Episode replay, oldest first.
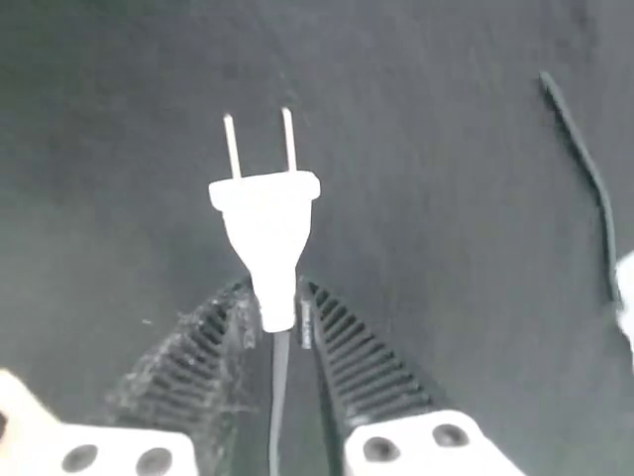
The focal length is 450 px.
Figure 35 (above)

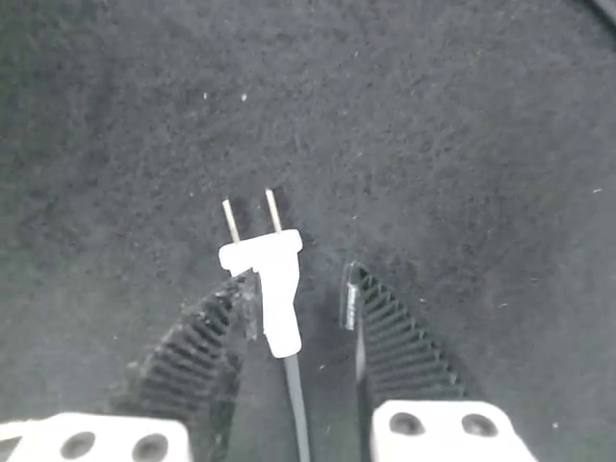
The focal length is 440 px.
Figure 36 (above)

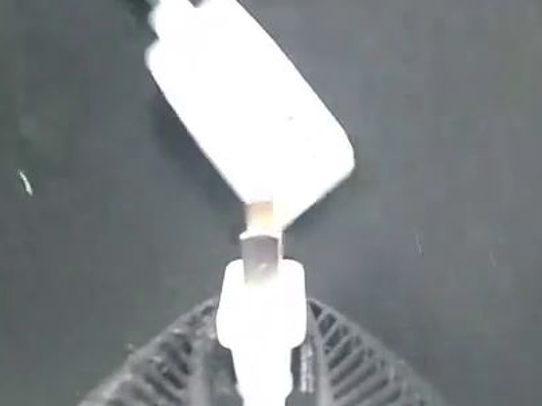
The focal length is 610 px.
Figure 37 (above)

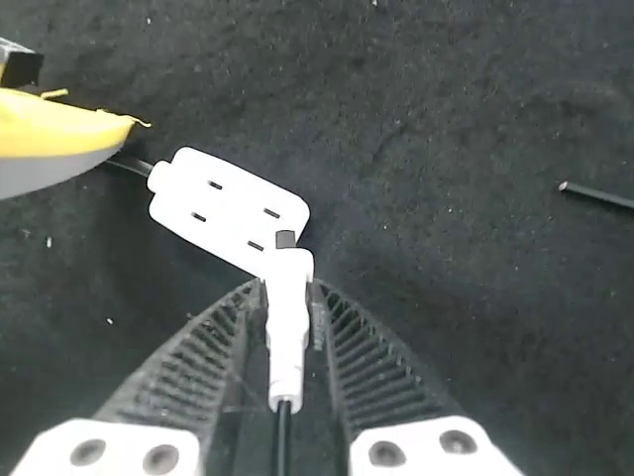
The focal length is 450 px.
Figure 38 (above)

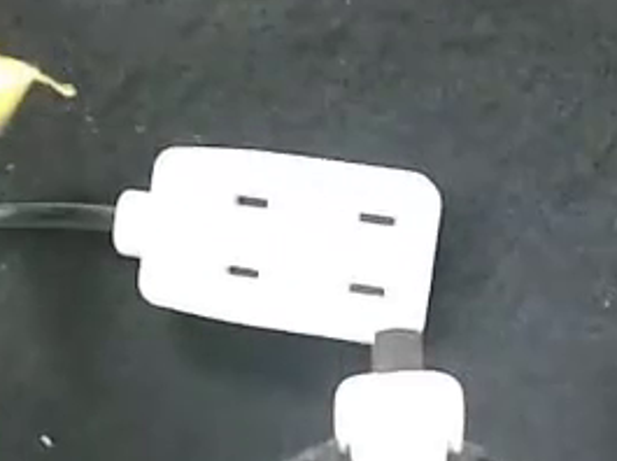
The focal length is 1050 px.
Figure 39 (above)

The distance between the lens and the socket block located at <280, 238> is 18.2 cm.
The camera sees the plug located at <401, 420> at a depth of 12.3 cm.
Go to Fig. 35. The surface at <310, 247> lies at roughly 15.5 cm from the camera.
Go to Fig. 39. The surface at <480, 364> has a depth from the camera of 19.4 cm.
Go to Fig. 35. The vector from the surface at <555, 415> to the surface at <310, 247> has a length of 16.2 cm.
